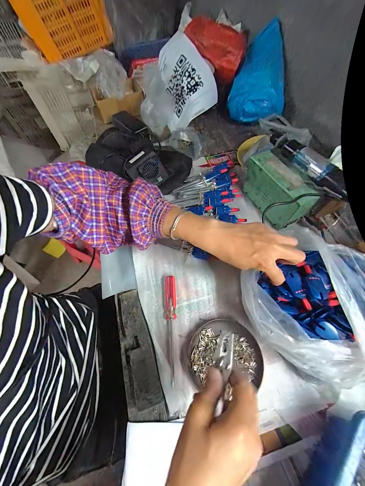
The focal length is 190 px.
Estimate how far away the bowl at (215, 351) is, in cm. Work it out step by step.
Edges: (219, 318), (219, 413)
Real size ≈ 15.7 cm
Size in pixels = 413 − 318 = 95 px
Depth = focal length × real size ÷ size in pixels = 190 × 15.7 ÷ 95 = 31.4 cm
